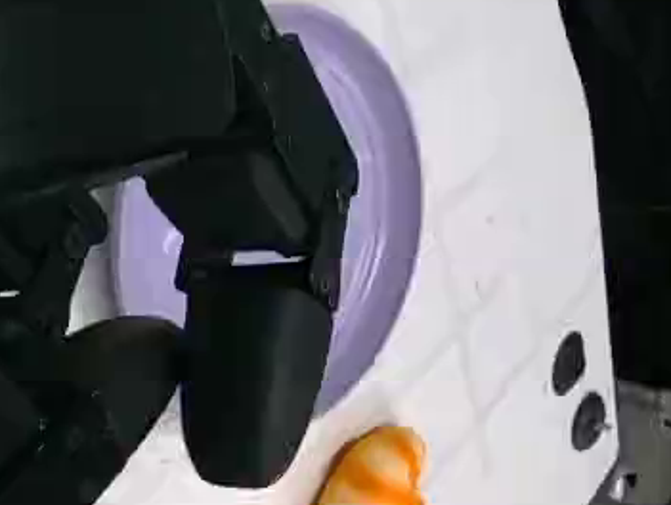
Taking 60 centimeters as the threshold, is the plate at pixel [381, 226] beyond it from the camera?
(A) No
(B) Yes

(A)

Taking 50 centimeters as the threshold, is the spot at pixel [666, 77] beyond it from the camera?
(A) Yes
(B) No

(A)

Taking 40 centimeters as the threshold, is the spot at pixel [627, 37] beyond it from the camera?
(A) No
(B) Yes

(B)

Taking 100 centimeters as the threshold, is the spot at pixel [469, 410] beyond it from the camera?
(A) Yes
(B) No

(B)

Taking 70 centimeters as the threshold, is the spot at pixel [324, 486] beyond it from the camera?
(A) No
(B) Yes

(A)

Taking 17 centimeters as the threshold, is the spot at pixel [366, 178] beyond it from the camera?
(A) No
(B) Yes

(B)

